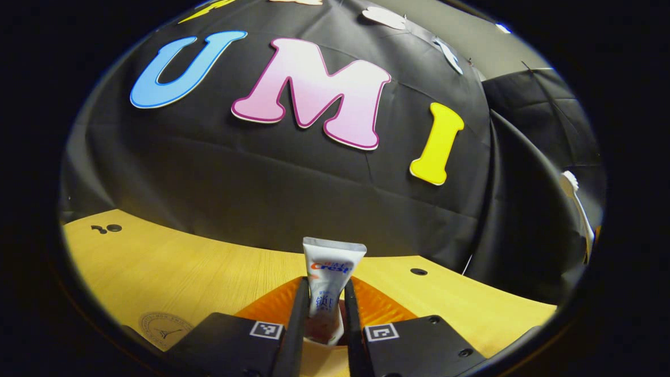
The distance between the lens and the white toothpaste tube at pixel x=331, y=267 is 10.7 cm.
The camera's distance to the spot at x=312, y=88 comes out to 35.8 cm.
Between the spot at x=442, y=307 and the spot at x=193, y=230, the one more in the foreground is the spot at x=442, y=307.
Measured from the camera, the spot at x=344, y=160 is 41.6 cm away.
